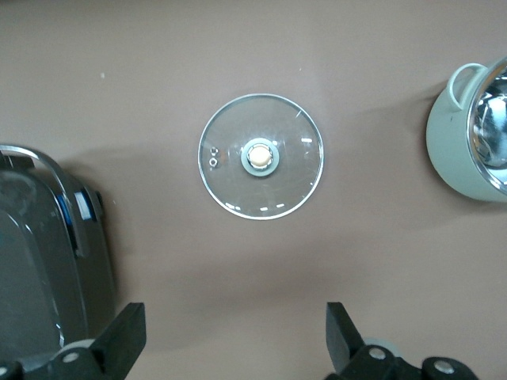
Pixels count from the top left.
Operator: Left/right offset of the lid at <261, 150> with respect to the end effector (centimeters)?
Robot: Just about 2.0 cm right.
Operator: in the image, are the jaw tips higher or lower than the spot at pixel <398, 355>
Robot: In the image, the jaw tips appear higher than the spot at pixel <398, 355>.
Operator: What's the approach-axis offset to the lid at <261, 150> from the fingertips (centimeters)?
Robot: About 38.1 cm along the axis.
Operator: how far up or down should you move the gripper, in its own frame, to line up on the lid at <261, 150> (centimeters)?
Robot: Move the gripper 10.3 cm up.
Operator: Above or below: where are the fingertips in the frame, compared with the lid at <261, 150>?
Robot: The fingertips appear below the lid at <261, 150> in the frame.
